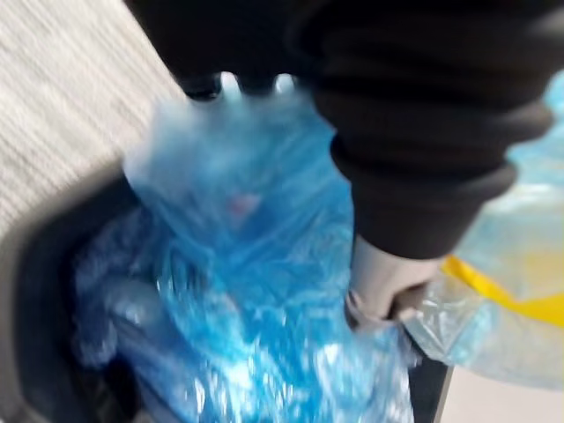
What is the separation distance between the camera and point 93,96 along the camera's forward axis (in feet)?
1.560

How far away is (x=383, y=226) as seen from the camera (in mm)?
72

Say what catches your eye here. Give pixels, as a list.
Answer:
- packed blue bag (248, 265)

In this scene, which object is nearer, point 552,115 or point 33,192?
point 552,115

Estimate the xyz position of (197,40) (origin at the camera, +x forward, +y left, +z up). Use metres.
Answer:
(0.068, 0.024, 0.045)

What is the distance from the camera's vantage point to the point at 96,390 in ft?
0.516

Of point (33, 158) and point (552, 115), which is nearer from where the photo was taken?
point (552, 115)

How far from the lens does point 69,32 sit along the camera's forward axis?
470 millimetres

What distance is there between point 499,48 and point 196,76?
7.5cm

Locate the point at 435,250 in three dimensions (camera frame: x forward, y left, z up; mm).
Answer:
(78, -43, -10)

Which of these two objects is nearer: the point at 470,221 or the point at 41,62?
the point at 470,221

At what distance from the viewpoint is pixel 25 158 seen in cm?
40.1

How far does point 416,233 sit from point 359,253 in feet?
0.072

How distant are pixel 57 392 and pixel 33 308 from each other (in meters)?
0.047

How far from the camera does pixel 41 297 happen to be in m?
0.138

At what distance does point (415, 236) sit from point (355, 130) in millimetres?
34

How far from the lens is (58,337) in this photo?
0.149m

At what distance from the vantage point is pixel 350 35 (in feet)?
0.180
